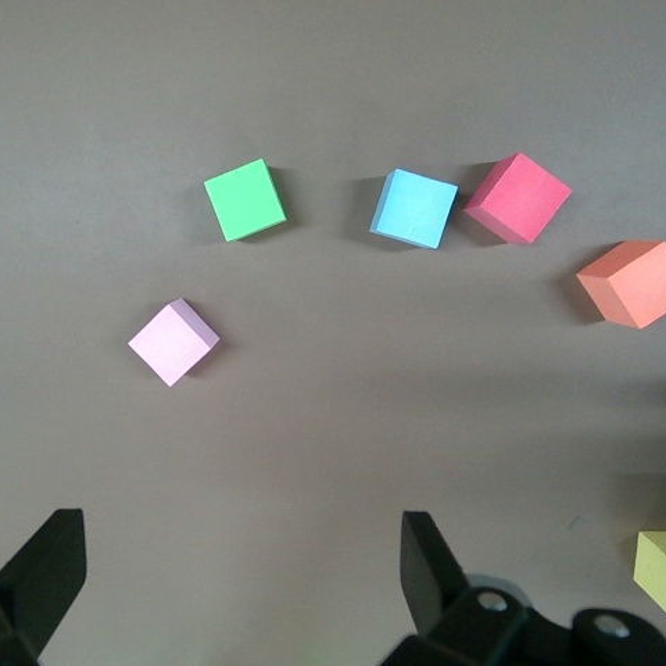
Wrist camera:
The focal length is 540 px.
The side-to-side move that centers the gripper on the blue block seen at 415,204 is 140 mm to the right.
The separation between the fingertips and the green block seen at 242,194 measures 398 mm.
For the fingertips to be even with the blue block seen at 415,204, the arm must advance 354 mm.
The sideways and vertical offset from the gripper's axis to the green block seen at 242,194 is 23 mm to the left and 168 mm up.
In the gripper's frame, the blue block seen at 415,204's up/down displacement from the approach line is 158 mm up.
